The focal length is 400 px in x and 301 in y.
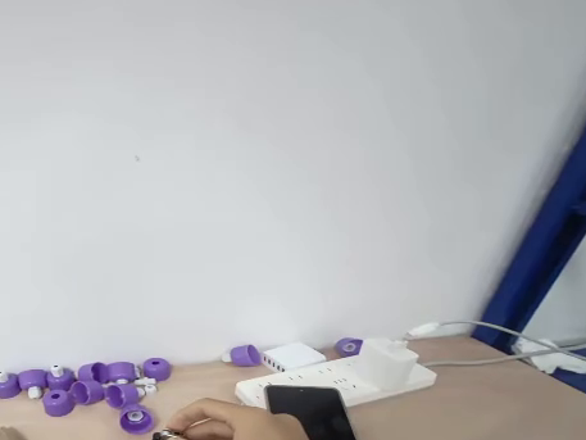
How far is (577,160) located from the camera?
2.040 ft

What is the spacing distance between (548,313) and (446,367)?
259 mm

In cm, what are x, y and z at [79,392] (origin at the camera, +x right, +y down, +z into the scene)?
(-23.7, 27.1, 39.7)

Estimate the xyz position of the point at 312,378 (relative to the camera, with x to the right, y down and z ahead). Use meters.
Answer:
(0.034, 0.251, 0.502)

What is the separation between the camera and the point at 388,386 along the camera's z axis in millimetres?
502

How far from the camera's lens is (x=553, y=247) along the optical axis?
65.2 centimetres

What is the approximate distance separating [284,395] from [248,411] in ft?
0.723

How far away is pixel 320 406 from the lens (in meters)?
0.433

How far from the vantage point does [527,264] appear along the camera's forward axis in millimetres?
671

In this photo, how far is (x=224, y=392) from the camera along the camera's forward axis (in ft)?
1.625

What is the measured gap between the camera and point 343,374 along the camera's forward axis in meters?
0.523

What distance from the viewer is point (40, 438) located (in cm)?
33.1

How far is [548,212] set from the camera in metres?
0.642

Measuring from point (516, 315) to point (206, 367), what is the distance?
427 mm

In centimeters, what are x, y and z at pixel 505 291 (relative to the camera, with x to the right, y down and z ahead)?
(26.6, 13.8, 69.3)
